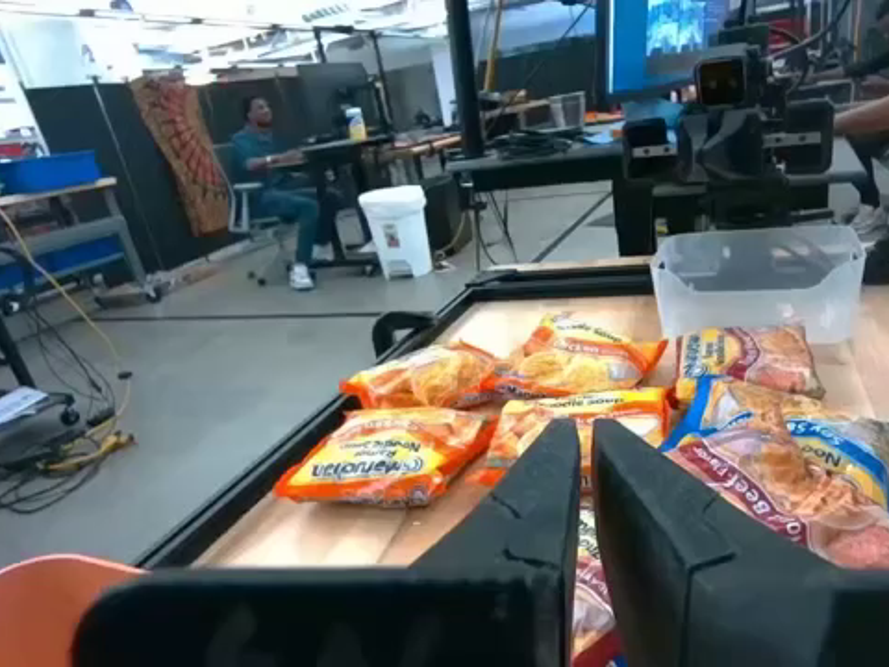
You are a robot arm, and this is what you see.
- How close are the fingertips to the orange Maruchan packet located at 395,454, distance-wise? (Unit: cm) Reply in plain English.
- The orange Maruchan packet located at 395,454 lies roughly 33.9 cm from the fingertips.
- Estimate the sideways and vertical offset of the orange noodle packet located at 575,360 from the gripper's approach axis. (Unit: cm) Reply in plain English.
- The alignment correction needed for the orange noodle packet located at 575,360 in gripper coordinates is 2.8 cm right and 13.9 cm down.
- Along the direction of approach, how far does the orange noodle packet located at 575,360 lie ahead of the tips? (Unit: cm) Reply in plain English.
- The forward offset of the orange noodle packet located at 575,360 from the gripper's fingertips along the gripper's pointing direction is 38.6 cm.
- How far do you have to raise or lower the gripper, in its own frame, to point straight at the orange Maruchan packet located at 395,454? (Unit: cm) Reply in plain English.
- The TCP, moving up or down in gripper coordinates to center on the orange Maruchan packet located at 395,454, needs to go 16.7 cm down.
